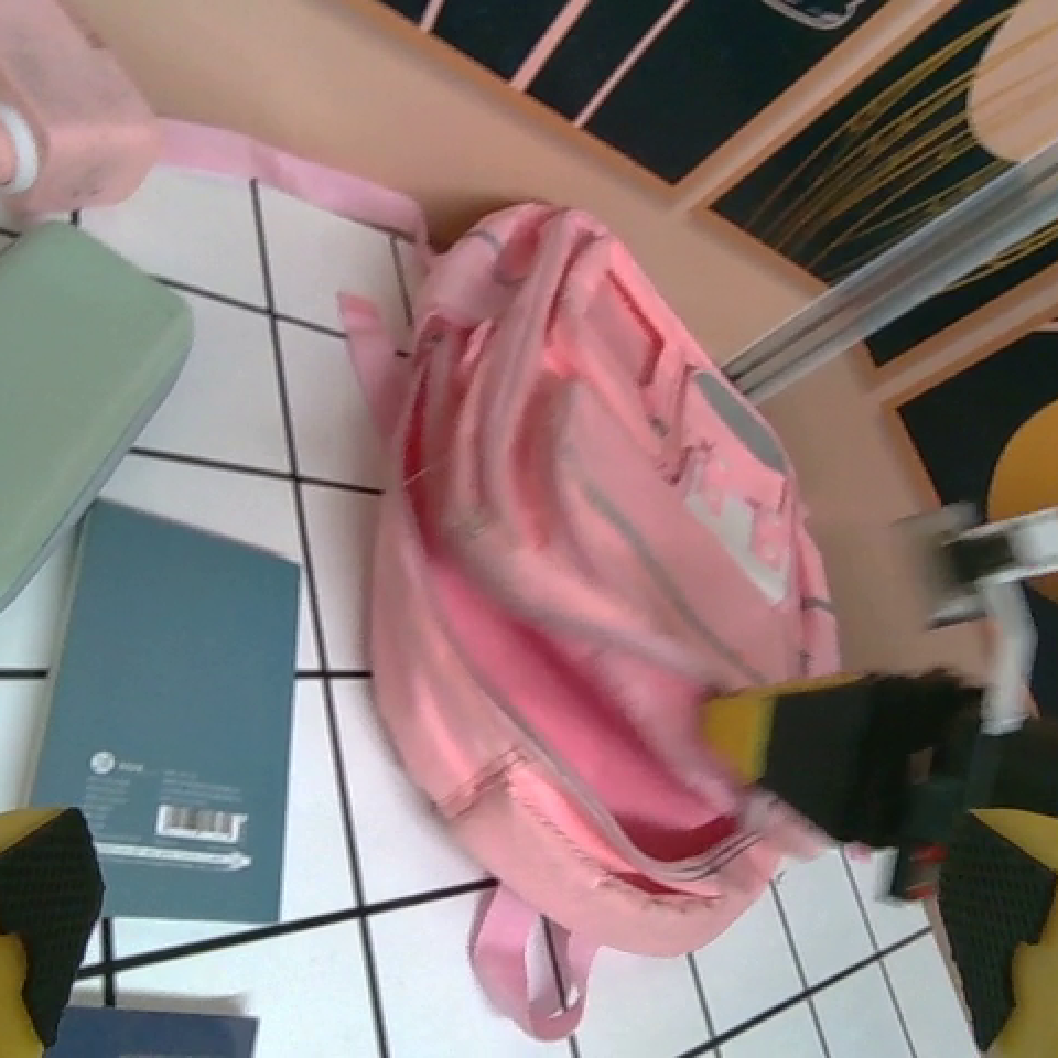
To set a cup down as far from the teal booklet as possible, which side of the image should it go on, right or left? Right.
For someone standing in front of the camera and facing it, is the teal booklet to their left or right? Right.
